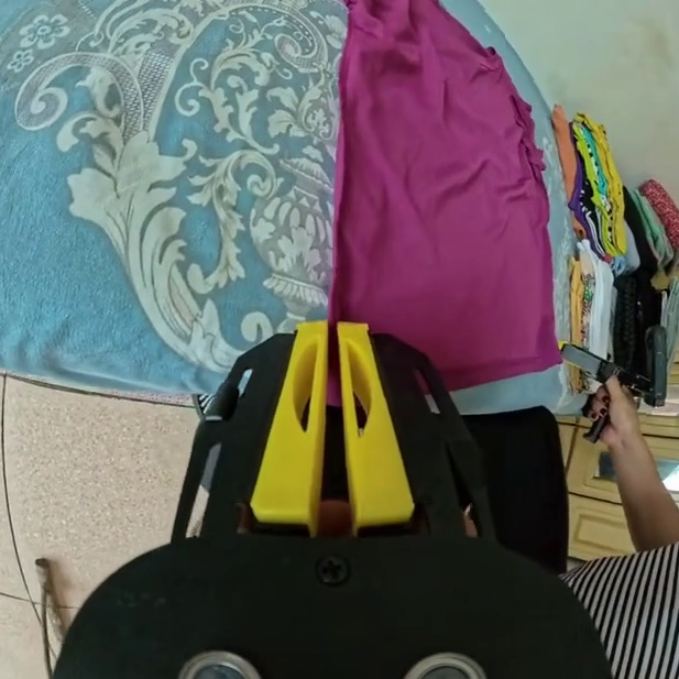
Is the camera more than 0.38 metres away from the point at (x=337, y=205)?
no

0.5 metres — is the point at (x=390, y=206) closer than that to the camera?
yes

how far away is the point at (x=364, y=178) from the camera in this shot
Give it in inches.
10.8 inches

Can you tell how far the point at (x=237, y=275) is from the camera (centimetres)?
20.0 centimetres

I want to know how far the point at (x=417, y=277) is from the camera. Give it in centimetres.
31.2 centimetres

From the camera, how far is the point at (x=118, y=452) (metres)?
0.669 metres

